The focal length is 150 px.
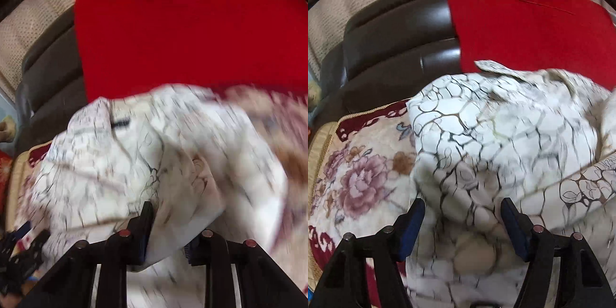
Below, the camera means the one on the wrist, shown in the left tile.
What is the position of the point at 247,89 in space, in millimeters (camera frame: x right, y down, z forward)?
(170, -125, 214)

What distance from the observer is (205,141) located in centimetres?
14.1

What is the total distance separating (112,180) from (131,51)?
320 millimetres

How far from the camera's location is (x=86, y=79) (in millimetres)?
359

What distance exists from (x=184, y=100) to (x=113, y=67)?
10.19 inches

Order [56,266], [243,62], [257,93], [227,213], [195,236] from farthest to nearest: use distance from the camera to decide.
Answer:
[243,62] → [257,93] → [227,213] → [195,236] → [56,266]

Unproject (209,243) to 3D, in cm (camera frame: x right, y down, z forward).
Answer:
(2.9, 4.8, 6.4)

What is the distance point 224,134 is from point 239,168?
4.1 cm

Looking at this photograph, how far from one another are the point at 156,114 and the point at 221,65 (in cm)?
22.2

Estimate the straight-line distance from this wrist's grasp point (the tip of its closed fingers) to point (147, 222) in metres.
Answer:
0.042

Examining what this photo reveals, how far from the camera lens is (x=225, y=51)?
0.256 metres

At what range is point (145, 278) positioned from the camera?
0.121 metres

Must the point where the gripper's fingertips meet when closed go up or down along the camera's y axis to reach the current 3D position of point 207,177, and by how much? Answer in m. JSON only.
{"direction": "up", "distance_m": 0.032}

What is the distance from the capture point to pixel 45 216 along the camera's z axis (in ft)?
0.703

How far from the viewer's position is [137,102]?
302mm

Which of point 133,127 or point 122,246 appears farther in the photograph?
point 133,127

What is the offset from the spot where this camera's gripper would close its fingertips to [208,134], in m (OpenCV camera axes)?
(0.046, -0.069, 0.017)

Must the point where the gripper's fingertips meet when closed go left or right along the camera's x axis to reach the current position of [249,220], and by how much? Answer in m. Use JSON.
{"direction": "right", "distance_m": 0.063}

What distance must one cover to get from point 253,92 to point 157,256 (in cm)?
27.7

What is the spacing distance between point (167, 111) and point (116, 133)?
0.104 meters

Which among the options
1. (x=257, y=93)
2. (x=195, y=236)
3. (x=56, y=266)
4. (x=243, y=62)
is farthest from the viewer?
(x=243, y=62)

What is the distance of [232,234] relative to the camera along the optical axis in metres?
0.092

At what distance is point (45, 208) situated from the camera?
0.734 feet

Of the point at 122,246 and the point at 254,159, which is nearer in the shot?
the point at 122,246

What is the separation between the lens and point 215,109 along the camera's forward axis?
156mm

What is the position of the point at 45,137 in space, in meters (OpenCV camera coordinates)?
(-0.478, -0.085, 0.511)
